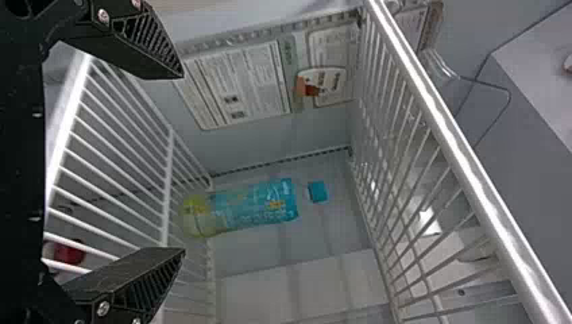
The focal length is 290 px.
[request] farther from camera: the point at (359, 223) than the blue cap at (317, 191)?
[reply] yes
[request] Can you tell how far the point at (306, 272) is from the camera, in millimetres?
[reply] 480 millimetres
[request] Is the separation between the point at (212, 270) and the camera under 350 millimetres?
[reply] no
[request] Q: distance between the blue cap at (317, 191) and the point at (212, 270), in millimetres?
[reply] 228 millimetres
